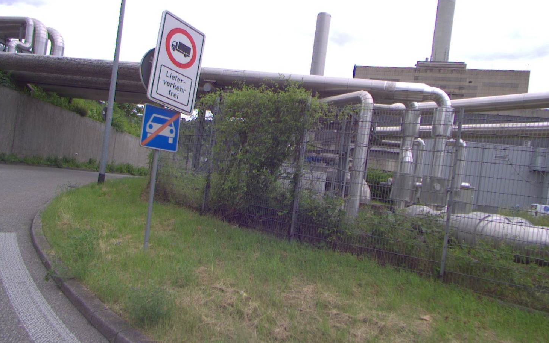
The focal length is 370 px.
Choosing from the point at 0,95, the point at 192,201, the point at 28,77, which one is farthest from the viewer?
the point at 28,77

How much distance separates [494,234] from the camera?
7.33 m

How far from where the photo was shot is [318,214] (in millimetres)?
6494

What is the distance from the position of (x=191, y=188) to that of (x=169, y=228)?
6.57 ft

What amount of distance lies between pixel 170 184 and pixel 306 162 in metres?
4.63

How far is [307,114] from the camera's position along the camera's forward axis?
6522 millimetres

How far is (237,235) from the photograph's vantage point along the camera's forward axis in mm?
6541

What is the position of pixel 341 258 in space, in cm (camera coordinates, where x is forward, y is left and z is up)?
(583, -106, -133)

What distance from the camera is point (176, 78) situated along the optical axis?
5605 mm

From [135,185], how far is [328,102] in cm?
837

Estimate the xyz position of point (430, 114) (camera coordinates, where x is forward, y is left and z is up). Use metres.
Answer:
(5.81, -2.43, 0.86)

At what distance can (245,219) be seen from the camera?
7.58m

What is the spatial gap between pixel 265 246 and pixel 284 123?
2205mm

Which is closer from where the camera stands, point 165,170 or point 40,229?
point 40,229

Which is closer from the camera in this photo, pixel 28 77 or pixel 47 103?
pixel 28 77

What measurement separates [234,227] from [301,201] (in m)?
1.67

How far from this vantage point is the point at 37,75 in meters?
19.8

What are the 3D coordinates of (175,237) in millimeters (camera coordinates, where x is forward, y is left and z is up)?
(6497, 1740, -1124)

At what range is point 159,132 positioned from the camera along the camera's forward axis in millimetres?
5487

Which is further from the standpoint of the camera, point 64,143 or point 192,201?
point 64,143

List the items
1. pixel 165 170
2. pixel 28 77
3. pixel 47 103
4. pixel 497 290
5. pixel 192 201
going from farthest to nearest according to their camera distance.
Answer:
pixel 47 103, pixel 28 77, pixel 165 170, pixel 192 201, pixel 497 290

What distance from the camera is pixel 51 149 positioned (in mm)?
25386

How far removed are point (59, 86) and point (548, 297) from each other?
26675mm
